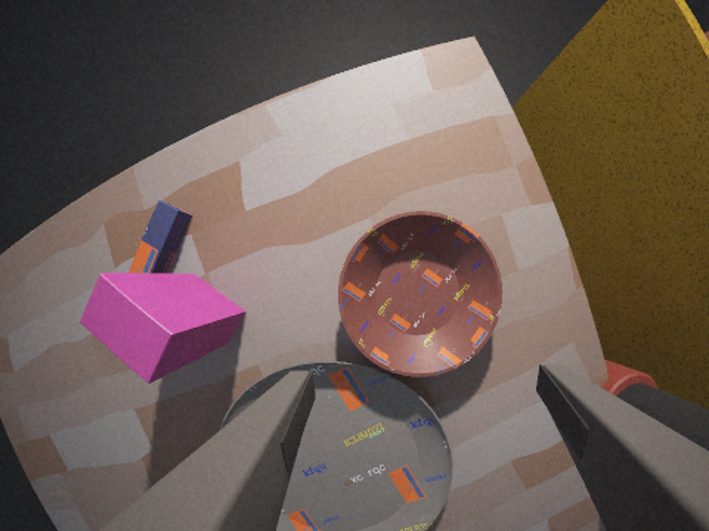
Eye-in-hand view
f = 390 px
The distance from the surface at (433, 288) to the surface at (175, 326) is 225 mm.
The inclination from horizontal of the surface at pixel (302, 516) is 2 degrees.
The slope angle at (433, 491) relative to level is 32 degrees.
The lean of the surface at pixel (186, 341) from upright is 0 degrees.
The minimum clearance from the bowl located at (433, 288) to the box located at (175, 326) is 92 mm.
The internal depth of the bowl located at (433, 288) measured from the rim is 28 mm.
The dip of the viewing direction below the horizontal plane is 88 degrees.
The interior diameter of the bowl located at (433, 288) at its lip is 136 mm.
